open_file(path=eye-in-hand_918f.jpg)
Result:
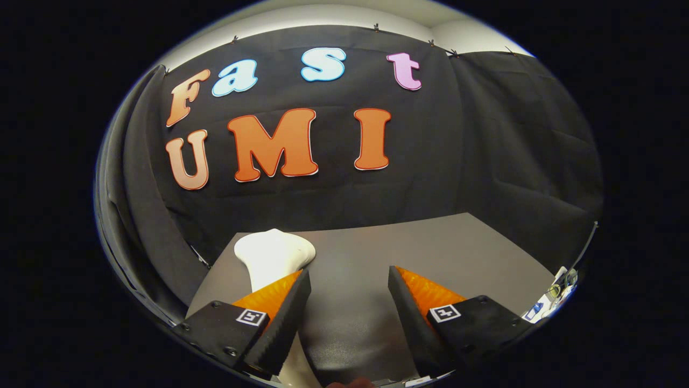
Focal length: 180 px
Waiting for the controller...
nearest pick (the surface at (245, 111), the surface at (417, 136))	surface at (245, 111)
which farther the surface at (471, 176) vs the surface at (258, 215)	surface at (471, 176)
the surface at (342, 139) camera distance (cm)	75.0
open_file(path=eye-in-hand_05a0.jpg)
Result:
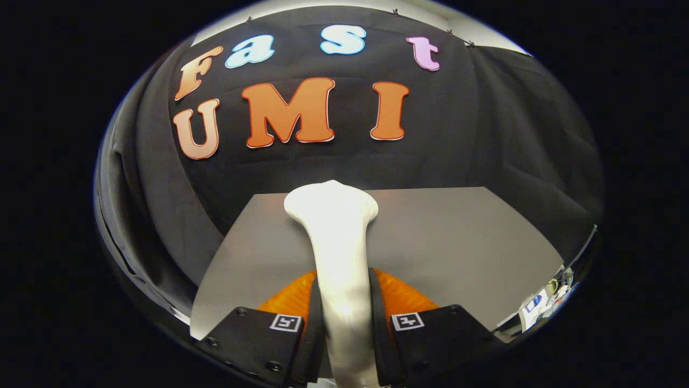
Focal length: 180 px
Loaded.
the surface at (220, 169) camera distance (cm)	61.9
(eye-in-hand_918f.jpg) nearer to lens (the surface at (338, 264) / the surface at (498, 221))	surface at (338, 264)
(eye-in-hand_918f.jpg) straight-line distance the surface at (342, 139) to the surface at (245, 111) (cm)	46.8
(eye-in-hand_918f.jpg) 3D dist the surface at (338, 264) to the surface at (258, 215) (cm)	64.1
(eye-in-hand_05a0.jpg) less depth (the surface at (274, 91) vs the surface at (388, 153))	surface at (274, 91)
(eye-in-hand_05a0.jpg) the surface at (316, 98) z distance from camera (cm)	60.0
